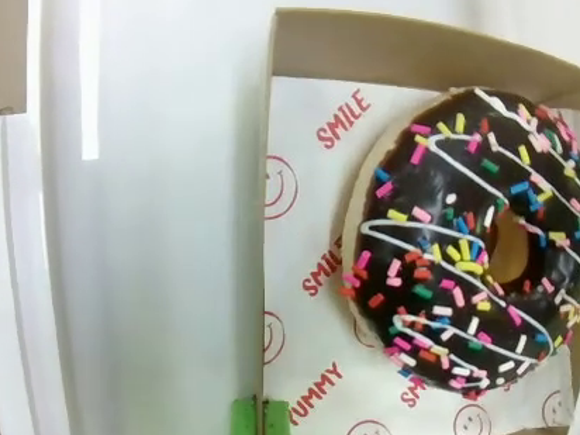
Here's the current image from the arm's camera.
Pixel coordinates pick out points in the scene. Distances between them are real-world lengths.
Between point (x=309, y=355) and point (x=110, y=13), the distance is 123 mm.
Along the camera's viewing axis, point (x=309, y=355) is 160 mm out.
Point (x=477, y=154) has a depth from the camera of 140 mm.
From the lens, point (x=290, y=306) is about 158 mm away.
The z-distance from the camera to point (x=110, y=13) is 139 mm.
